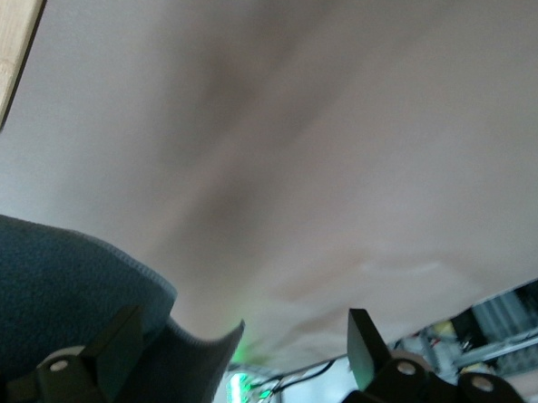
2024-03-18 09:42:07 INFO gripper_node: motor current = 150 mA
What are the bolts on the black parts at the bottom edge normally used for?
They are used to fasten parts together.
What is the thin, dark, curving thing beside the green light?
A cable
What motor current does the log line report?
150 mA
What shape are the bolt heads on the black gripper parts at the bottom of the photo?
Round
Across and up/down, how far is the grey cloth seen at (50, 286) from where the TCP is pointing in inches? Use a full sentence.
Relative to where the gripper currently aims, the grey cloth seen at (50, 286) lies 3.5 inches left and 0.6 inches up.
